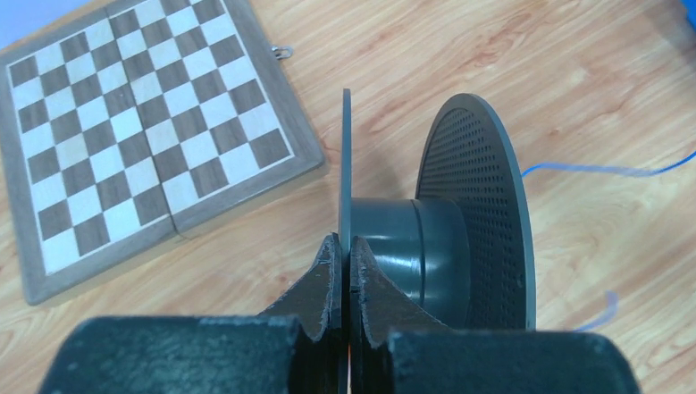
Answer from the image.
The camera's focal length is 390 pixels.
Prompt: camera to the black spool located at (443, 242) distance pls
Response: Its depth is about 18.7 centimeters.

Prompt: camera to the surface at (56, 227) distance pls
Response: Its depth is about 34.9 centimeters.

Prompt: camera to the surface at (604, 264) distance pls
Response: Its depth is about 30.7 centimeters.

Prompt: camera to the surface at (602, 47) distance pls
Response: Its depth is about 36.7 centimeters.

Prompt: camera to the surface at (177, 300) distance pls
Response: Its depth is about 34.0 centimeters.

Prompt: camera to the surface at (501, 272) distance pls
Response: Its depth is about 15.1 centimeters.

